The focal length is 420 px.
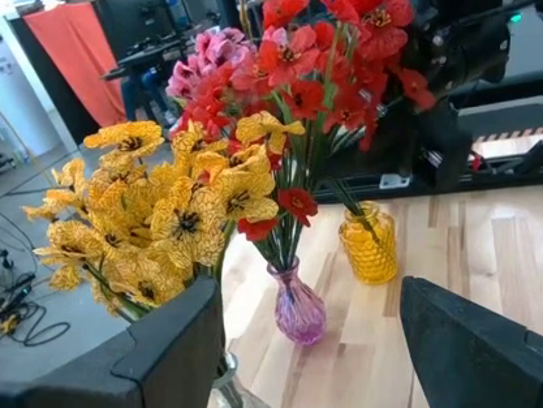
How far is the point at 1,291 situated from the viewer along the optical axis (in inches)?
109.14

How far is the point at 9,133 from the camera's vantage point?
17.638 feet

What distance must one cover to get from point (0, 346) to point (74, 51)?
3.956 meters

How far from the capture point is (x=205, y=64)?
1.330 feet

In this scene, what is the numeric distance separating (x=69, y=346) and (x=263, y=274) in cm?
183.3

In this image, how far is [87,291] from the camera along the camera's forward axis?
2481 millimetres

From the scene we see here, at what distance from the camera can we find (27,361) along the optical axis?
2051 millimetres

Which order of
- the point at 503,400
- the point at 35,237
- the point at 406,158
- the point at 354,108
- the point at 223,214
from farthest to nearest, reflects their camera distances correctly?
the point at 35,237, the point at 406,158, the point at 354,108, the point at 223,214, the point at 503,400

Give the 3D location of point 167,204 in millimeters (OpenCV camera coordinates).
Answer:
(-43, 0, 176)

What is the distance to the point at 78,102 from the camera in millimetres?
5432

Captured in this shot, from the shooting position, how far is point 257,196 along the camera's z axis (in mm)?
185

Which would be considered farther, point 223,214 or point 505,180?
point 505,180

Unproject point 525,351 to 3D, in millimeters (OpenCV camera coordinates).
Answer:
(40, 23, 65)

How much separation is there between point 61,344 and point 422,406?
2.154 meters

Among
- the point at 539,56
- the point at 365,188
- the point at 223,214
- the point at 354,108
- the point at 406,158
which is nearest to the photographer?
the point at 223,214

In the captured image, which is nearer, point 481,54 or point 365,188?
point 481,54

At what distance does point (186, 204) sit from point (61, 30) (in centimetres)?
577.4

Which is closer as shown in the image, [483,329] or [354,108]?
[483,329]

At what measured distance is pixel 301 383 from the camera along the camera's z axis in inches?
17.82

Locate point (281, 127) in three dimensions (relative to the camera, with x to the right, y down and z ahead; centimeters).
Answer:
(0.6, -4.3, 23.8)

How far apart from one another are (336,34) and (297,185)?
0.110 metres

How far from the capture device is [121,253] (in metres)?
0.182

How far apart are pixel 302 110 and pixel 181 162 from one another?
0.116 m
